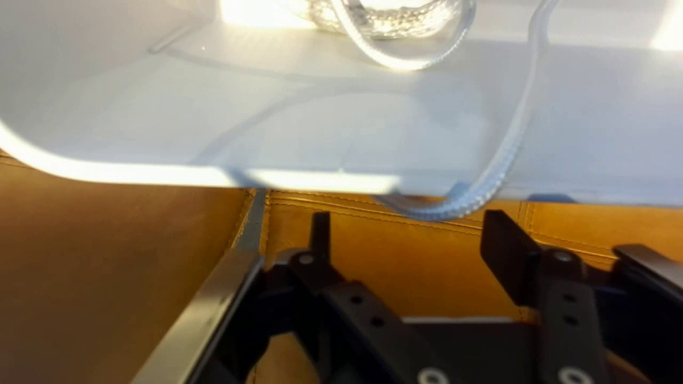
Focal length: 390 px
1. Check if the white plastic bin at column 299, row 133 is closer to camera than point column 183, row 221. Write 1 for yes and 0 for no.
1
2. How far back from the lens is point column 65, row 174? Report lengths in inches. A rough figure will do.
Estimated at 4 in.
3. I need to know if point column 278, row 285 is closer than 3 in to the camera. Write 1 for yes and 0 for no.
0
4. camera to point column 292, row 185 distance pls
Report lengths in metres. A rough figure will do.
Point column 292, row 185 sits about 0.11 m away.
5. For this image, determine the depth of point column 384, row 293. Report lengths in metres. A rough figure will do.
Maybe 0.26 m.
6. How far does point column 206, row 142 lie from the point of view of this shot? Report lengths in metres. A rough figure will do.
Roughly 0.12 m from the viewpoint.
